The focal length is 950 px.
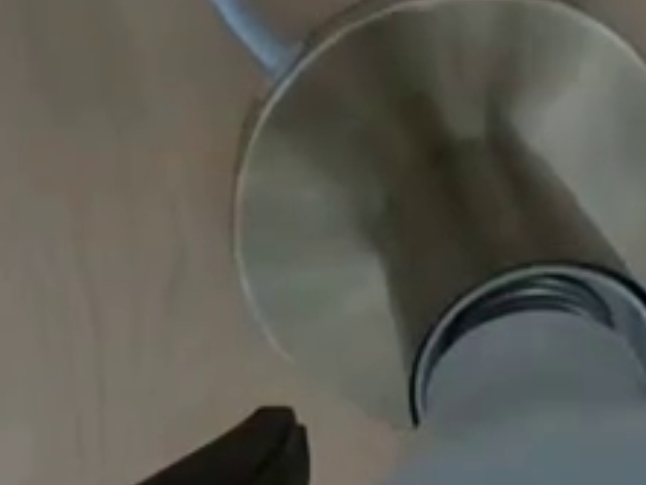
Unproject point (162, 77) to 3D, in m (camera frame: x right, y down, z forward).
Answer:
(-0.030, -0.032, 0.194)

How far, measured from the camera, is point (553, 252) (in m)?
0.136

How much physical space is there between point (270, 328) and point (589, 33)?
89 mm

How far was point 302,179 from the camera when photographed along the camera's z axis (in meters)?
0.191

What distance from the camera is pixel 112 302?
211 mm

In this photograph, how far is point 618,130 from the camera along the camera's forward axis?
18.4 centimetres

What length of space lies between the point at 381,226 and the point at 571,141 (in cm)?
4.1

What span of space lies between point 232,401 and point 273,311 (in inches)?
1.22

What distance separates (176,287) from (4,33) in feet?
0.194

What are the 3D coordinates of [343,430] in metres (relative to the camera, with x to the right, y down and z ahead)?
(0.005, 0.045, 0.225)

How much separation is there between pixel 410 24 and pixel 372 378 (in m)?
0.075

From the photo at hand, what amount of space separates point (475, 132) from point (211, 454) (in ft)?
0.355

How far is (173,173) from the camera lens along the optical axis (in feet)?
0.660

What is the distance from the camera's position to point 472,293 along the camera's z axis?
0.132 metres

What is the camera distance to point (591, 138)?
184mm

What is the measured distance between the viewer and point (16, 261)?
207mm

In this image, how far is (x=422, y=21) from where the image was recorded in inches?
7.05

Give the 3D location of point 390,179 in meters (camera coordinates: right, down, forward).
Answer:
(0.014, -0.012, 0.188)
